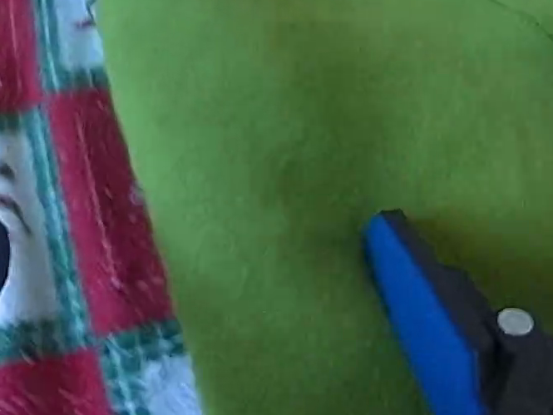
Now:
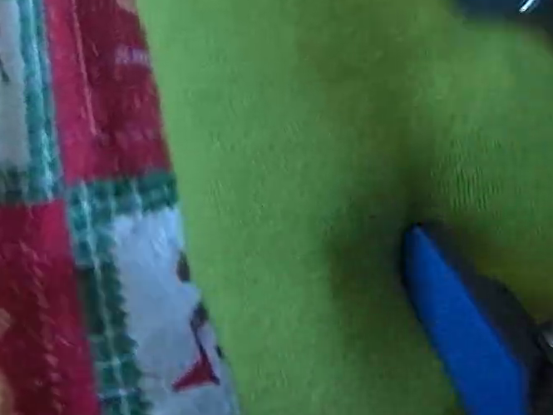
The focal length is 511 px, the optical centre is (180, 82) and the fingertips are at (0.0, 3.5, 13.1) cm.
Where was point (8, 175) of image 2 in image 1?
[42, 327]
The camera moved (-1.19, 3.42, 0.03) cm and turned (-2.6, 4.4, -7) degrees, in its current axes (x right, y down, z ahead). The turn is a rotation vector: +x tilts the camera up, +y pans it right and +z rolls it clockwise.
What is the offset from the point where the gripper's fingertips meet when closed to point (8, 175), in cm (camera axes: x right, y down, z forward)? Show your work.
Same point in image 1: (42, 327)
Lens distortion: too large to triangulate
Depth ≈ 12.8 cm
Right of the camera ≈ -4.5 cm
Down from the camera ≈ 2.4 cm
Offset = (right, down, depth) - fingertips = (-4.5, 2.4, 12.8) - (0.0, 3.5, 13.1) = (-4.5, -1.1, -0.3) cm
Would closing now pinch that exact spot? maybe
